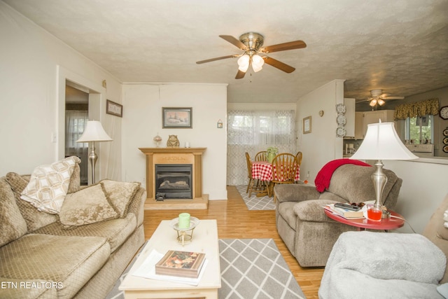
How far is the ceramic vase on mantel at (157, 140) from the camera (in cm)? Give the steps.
Edge pixels: (157, 133), (157, 147)
Actual size ~ 26.5 cm
Size in the image = 147 - 133 = 14 px
Focal length ~ 200 px
Distance from the camera = focal length * actual size / size in the image = 200 * 26.5 / 14 = 378.6 cm
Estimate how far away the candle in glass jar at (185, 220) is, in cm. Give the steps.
Edge pixels: (184, 212), (184, 228)
Actual size ~ 11.8 cm
Size in the image = 228 - 212 = 16 px
Distance from the camera = focal length * actual size / size in the image = 200 * 11.8 / 16 = 147.5 cm
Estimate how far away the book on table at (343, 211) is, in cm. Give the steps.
Edge pixels: (323, 207), (364, 215)
Actual size ~ 32.1 cm
Size in the image = sqrt((364 - 323)**2 + (215 - 207)**2) = 42 px
Distance from the camera = focal length * actual size / size in the image = 200 * 32.1 / 42 = 152.9 cm
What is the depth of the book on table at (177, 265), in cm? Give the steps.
Edge pixels: (156, 263), (201, 267)
Actual size ~ 25.6 cm
Size in the image = sqrt((201 - 156)**2 + (267 - 263)**2) = 45 px
Distance from the camera = focal length * actual size / size in the image = 200 * 25.6 / 45 = 113.8 cm
